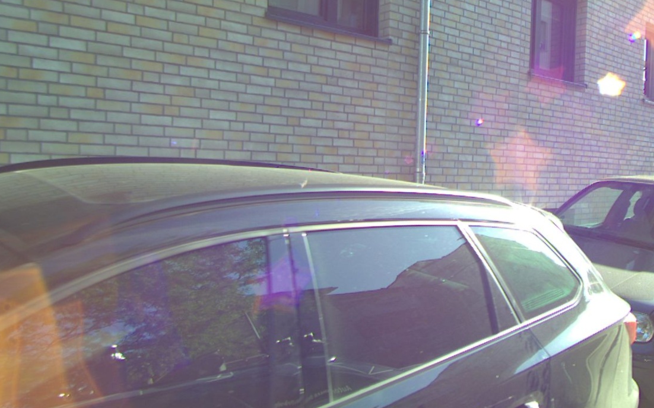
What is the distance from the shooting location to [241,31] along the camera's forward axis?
5.00 metres

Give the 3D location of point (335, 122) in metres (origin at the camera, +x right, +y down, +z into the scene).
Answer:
(0.08, -0.75, 5.62)

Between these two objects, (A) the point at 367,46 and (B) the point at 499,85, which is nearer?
(A) the point at 367,46

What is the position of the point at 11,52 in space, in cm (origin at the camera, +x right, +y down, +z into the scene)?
(-212, -99, 406)

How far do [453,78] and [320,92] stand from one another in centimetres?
183

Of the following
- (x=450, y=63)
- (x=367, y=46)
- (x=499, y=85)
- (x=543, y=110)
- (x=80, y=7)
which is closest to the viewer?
(x=80, y=7)

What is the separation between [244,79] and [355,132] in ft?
4.20

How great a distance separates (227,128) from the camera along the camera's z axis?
498cm

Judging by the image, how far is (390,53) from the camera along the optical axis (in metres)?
5.94

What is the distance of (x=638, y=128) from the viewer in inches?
364

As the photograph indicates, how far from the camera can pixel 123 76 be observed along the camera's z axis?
4.51m

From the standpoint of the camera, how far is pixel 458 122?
6624 millimetres

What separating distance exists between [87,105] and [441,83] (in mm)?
3663

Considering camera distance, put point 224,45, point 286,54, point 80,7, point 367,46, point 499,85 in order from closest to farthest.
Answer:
point 80,7 → point 224,45 → point 286,54 → point 367,46 → point 499,85

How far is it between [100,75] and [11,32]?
2.01ft

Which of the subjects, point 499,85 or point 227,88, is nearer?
point 227,88

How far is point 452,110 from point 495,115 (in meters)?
0.75

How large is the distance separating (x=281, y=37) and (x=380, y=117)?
52.6 inches

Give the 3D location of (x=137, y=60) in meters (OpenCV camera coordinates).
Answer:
(-1.44, -1.06, 4.54)

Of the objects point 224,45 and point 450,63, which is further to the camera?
point 450,63

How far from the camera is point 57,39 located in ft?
13.9

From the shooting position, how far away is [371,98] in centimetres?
587

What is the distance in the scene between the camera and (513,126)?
7240 mm
